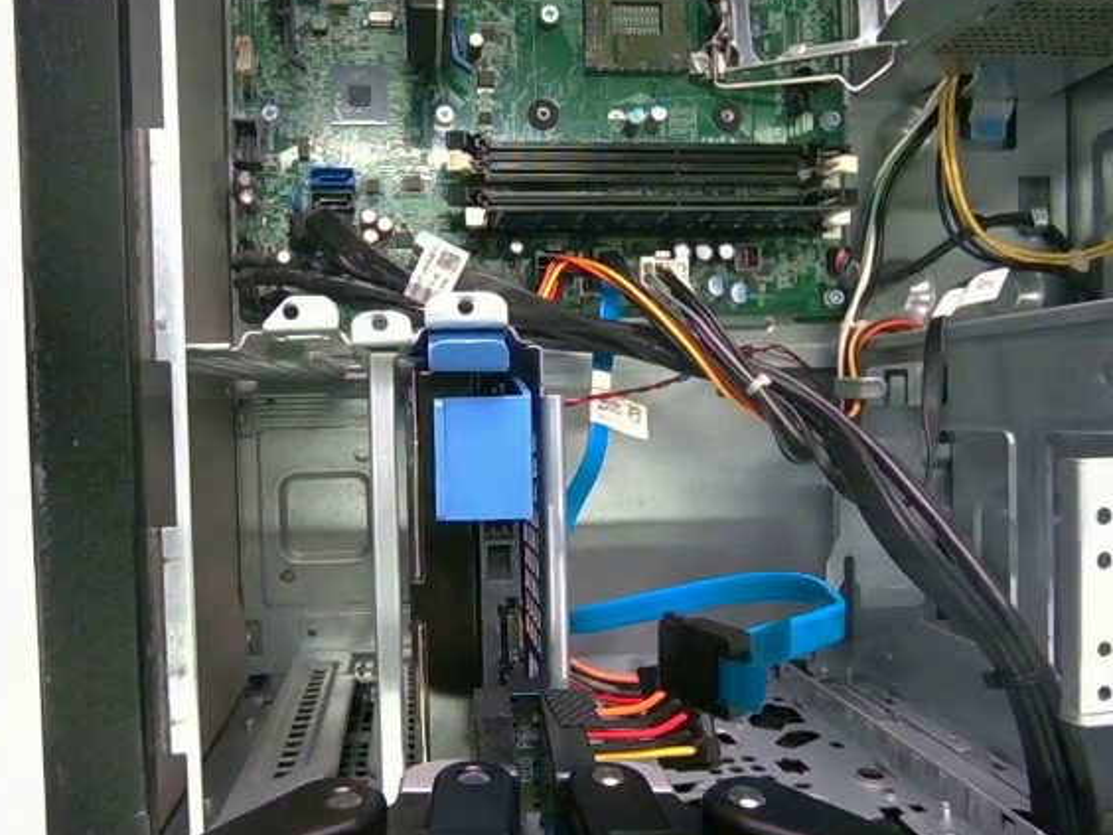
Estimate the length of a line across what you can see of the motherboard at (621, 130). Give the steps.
Physical span ≈ 24.4 cm
Opposite edges: (233, 130), (843, 130)
Span in pixels = 843 - 233 = 610 px
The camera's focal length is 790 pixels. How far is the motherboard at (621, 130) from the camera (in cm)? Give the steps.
Distance = focal length * physical span / span in pixels = 790 * 24.4 / 610 = 31.6 cm
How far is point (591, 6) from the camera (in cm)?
30.9
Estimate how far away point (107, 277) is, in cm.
14.3
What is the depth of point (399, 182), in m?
0.303
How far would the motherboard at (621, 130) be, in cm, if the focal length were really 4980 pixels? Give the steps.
Distance = focal length * physical span / span in pixels = 4980 * 24.4 / 610 = 199.2 cm
